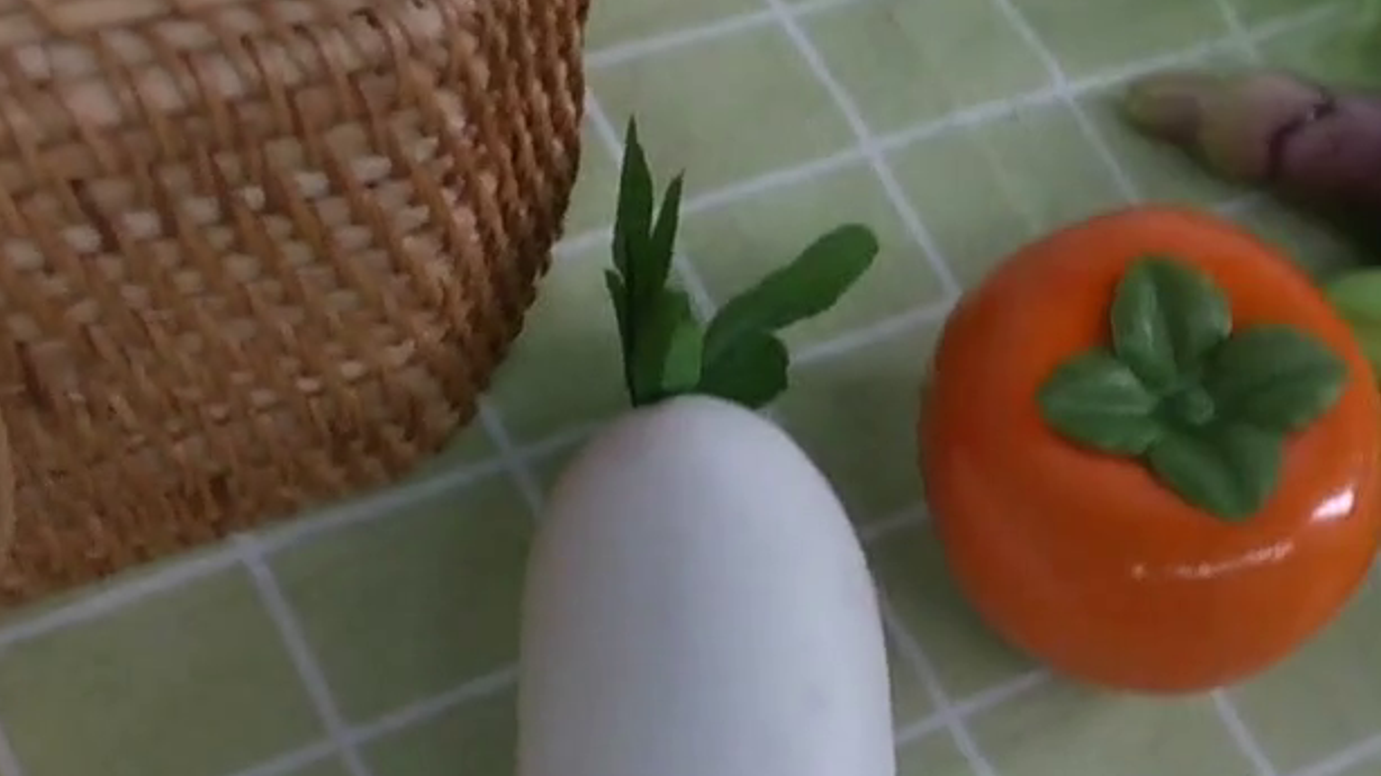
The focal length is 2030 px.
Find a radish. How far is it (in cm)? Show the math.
Position in the image: (702, 657)
Edges: (523, 665), (885, 669)
Span in pixels = √((885 - 523)² + (669 - 665)²) = 362 px
Real span ≈ 5.6 cm
Depth = focal length × real span / span in pixels = 2030 × 5.6 / 362 = 31.4 cm
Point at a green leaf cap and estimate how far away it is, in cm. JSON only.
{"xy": [1193, 399], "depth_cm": 33.9}
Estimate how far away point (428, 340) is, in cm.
31.0
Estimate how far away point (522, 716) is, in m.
0.315
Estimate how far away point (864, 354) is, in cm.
40.7
